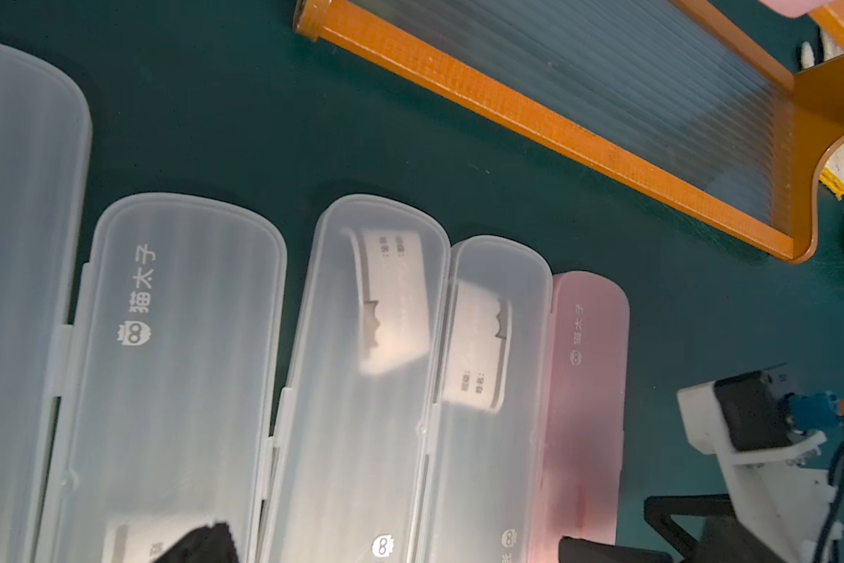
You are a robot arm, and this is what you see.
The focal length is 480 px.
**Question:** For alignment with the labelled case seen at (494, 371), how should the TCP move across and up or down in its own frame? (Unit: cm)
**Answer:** Right 1.3 cm; down 9.9 cm

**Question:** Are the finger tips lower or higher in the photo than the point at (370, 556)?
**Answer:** Higher

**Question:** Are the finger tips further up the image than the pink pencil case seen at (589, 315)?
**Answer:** No

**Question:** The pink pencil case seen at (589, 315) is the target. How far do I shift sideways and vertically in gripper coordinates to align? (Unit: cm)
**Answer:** Right 8.0 cm; down 9.9 cm

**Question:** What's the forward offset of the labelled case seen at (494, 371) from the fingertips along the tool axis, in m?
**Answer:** Approx. 0.156 m

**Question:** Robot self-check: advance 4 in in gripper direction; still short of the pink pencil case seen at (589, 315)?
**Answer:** Yes

